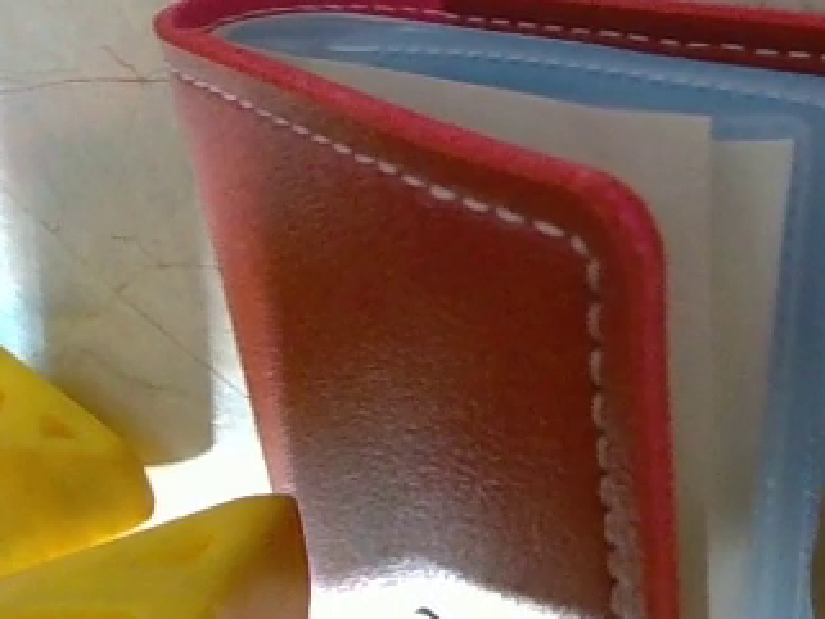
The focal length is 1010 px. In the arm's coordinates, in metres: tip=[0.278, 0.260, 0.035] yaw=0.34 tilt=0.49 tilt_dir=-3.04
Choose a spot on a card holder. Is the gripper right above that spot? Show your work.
Card holder: pixel (445, 291)
Going straight down, the gripper lands at: (557, 548)
Error right in the picture ≈ -0.005 m
Error up in the picture ≈ 0.029 m
Picture right, in the arm's axes = (cos(yaw), sin(yaw)) = (cos(0.34), sin(0.34)) = (0.943, 0.333)
Picture up, in the arm's axes = (-sin(yaw), cos(yaw)) = (-0.333, 0.943)
Move = error right × picture right + error up × picture up = -0.005 × (0.943, 0.333) + 0.029 × (-0.333, 0.943) = (-0.014, 0.026) m
Target = tip + move = (0.278, 0.260) + (-0.014, 0.026) = (0.264, 0.286) m
Distance to move = √((-0.014)² + 0.026²) = 0.030 m
Lined up (within 0.02 m)? 0.030 ≥ 0.02, so no
